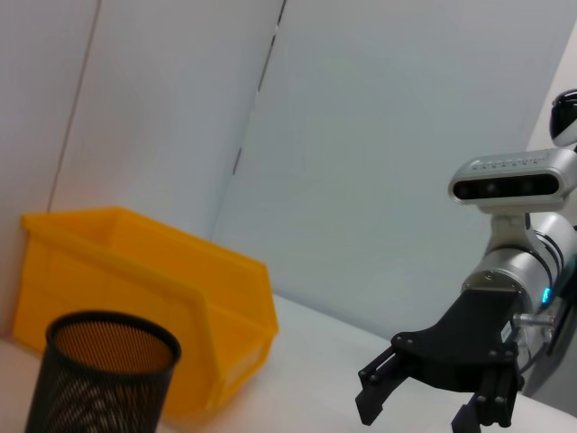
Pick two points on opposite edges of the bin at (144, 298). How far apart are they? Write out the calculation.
Real size ≈ 24.3 cm
Edges: (22, 266), (265, 362)
Size in pixels = sqrt((265 - 22)^2 + (362 - 266)^2) = 261 px
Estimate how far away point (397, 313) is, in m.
0.84
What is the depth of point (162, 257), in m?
0.59
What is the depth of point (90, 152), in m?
0.54
